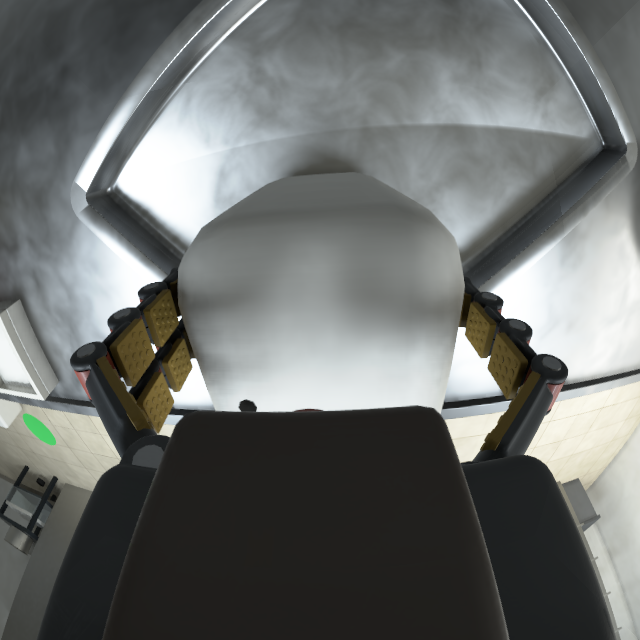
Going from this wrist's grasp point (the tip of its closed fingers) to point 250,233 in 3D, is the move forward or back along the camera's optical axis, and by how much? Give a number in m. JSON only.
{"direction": "back", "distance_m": 0.066}

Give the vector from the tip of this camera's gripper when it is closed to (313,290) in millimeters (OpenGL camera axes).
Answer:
(-4, -5, 68)

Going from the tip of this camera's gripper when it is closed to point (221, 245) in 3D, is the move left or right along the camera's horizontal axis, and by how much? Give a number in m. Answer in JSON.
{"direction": "left", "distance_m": 0.035}

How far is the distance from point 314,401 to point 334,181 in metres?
0.134

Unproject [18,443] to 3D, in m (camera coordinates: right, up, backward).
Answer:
(-3.358, -1.375, -2.212)

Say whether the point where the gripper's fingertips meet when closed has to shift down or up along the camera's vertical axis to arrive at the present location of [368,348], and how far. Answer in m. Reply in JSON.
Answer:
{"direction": "down", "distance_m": 0.024}

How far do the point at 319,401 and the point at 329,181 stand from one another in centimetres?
13.6

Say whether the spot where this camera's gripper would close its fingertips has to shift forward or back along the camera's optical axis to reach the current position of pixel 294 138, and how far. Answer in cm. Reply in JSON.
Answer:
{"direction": "forward", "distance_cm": 9.2}

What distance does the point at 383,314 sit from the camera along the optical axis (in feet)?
0.335

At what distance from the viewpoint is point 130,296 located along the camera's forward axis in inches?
13.72

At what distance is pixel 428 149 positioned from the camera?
0.859 feet

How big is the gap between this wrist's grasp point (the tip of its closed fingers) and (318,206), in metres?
0.063

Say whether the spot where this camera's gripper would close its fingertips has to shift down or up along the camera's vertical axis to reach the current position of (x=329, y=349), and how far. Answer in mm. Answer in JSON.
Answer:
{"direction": "down", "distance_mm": 24}

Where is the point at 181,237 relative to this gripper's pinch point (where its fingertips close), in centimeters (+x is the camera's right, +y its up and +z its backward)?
(-14.9, 7.3, -14.0)

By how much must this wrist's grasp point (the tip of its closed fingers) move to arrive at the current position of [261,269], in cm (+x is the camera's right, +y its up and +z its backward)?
(-2.0, 0.2, 6.9)

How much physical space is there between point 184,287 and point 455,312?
10.1cm

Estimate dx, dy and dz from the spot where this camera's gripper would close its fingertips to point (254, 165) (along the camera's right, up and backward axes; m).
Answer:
(-0.064, 0.132, -0.105)

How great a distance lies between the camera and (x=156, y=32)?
0.196 metres

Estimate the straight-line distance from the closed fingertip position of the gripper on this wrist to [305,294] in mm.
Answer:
68

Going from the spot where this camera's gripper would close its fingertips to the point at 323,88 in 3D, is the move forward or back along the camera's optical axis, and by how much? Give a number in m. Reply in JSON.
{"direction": "forward", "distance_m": 0.067}
